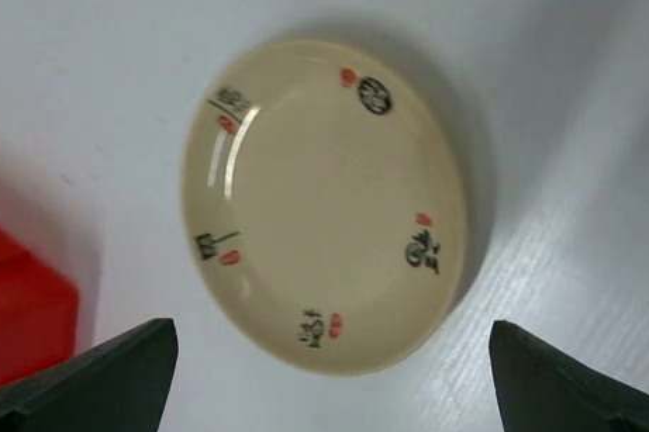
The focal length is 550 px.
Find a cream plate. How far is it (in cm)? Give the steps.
Pixel: (325, 196)
Endpoints: (325, 42), (325, 373)
Apparent size = 373 - 42 = 331 px
Physical size: about 14.9 cm
Depth = focal length * physical size / apparent size = 550 * 14.9 / 331 = 24.8 cm
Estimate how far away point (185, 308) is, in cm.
32.8
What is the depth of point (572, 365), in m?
0.108
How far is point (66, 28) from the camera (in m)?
0.316
